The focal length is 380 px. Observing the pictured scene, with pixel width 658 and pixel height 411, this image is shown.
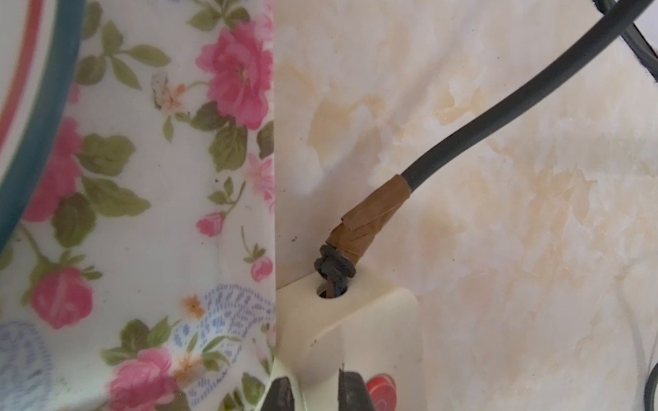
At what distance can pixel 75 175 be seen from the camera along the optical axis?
84 millimetres

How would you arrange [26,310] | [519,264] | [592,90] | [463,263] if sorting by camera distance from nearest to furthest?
[26,310] < [463,263] < [519,264] < [592,90]

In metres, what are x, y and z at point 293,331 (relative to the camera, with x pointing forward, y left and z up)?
(0.108, 0.010, -0.033)

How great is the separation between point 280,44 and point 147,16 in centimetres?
3.9

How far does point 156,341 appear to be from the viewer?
102mm

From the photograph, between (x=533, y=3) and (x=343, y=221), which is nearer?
(x=343, y=221)

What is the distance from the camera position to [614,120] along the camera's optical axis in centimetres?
26.6

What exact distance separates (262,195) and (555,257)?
0.706 ft

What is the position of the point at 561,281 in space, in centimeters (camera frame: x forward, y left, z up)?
(25.2, -14.9, -4.5)

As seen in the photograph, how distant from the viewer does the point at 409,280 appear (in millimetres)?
164

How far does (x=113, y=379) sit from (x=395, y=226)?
4.18 inches

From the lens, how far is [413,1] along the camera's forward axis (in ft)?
0.466

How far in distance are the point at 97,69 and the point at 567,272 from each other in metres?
0.280

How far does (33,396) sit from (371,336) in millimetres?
87

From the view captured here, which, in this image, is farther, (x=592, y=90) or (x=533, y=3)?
(x=592, y=90)

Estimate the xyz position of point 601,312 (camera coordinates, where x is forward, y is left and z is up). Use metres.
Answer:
(0.300, -0.206, -0.075)

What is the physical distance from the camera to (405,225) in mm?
157

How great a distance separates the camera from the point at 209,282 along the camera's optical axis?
109 mm

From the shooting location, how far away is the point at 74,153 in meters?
0.083

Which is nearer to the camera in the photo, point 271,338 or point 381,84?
point 271,338

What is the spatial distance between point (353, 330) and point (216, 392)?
43mm

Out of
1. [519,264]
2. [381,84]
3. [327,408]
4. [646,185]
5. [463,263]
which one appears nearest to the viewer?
[327,408]

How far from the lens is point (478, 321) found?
0.201 m
